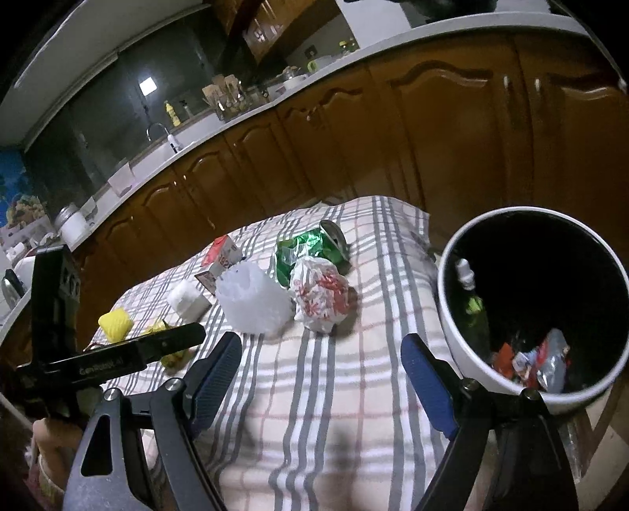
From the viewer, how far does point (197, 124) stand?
1.413m

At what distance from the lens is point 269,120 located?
4.075ft

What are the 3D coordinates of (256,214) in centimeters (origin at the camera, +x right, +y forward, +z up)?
(-40.3, 147.4, 34.7)

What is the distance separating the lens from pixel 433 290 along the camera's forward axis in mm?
200

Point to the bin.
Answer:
(464, 335)

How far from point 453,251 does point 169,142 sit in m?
1.932

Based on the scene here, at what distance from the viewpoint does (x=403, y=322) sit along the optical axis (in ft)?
0.591

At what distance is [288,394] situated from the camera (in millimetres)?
177

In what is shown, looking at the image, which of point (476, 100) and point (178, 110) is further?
point (178, 110)

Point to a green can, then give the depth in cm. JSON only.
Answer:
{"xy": [310, 249], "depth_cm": 26.1}

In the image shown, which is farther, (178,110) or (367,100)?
(178,110)

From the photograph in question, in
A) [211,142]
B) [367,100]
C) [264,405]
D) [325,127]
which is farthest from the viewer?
[211,142]

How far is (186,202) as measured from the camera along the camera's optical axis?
4.066 ft

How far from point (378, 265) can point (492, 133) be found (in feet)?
1.504

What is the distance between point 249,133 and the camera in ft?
4.041

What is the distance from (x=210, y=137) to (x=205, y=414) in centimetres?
145.8

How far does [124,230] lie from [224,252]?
4.304ft

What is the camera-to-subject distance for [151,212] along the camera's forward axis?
3.803 feet

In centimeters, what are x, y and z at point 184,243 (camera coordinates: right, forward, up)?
(-83.9, 133.3, 16.2)

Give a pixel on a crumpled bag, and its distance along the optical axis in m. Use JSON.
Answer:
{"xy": [320, 295], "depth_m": 0.194}
